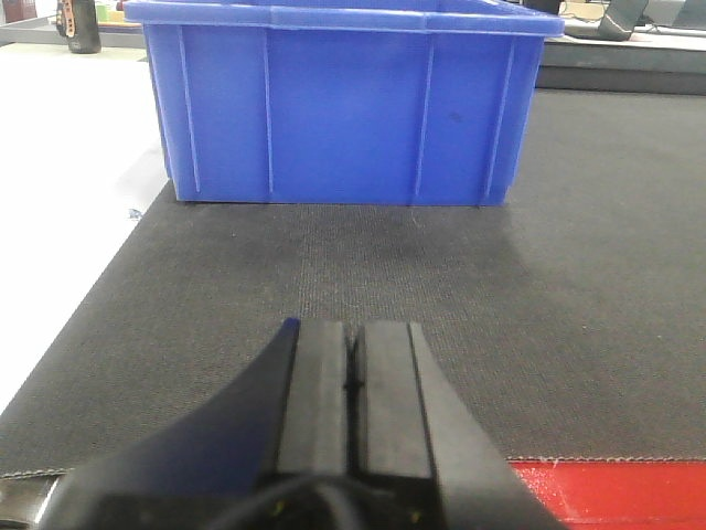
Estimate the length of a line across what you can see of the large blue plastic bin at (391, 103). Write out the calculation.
Actual size: about 31.7 cm
Opposite edges: (156, 103), (531, 103)
Size in the image = 531 - 156 = 375 px
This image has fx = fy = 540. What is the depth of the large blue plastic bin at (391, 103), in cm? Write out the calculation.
Distance from the camera = focal length * actual size / size in the image = 540 * 31.7 / 375 = 45.6 cm
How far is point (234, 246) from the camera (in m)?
0.423
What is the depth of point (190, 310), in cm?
34.4
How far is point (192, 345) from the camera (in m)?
0.315
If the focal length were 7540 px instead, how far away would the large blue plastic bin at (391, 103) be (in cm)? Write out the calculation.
Distance from the camera = focal length * actual size / size in the image = 7540 * 31.7 / 375 = 637.4 cm
